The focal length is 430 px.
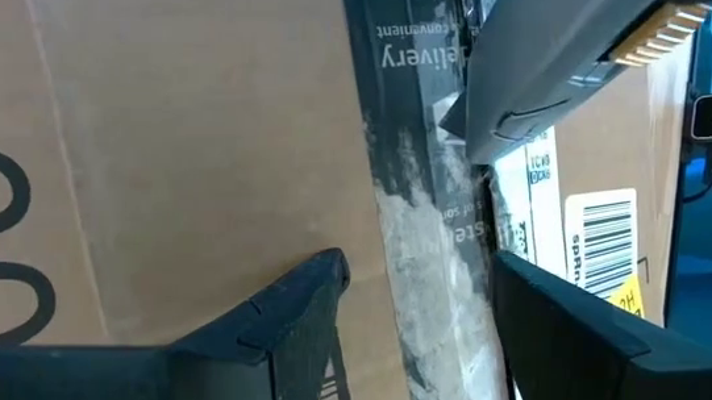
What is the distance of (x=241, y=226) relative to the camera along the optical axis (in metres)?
0.106

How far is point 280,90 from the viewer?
11.2 cm

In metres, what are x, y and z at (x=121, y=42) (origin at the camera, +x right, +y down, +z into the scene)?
(-0.051, -0.034, 0.093)

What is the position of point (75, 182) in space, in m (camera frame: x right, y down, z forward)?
(-0.058, -0.004, 0.089)

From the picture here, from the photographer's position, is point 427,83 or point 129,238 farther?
point 427,83

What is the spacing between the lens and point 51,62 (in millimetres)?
87

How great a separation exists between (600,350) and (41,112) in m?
0.109

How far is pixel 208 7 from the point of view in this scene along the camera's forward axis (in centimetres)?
10.1

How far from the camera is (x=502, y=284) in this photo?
94mm

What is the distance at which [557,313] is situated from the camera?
7.0 centimetres

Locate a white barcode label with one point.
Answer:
[606, 241]

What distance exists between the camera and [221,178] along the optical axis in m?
0.105

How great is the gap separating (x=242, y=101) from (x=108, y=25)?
0.105ft

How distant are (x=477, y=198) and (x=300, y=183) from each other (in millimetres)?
58

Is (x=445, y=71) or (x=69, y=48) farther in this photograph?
(x=445, y=71)

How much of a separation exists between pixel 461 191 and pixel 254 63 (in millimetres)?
71

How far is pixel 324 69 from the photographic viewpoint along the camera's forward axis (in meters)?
0.116

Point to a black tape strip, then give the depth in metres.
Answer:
[417,182], 0.127 metres
